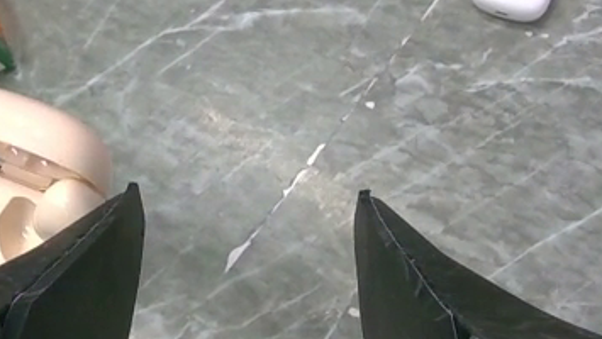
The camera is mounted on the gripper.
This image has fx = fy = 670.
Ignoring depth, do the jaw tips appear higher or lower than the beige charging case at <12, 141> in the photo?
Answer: lower
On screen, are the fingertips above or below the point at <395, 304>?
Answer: above
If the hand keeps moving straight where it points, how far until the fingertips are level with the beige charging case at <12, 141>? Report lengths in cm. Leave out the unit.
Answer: 1
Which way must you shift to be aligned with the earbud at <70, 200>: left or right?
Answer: left
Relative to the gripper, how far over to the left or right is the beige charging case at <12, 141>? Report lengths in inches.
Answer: 2 left
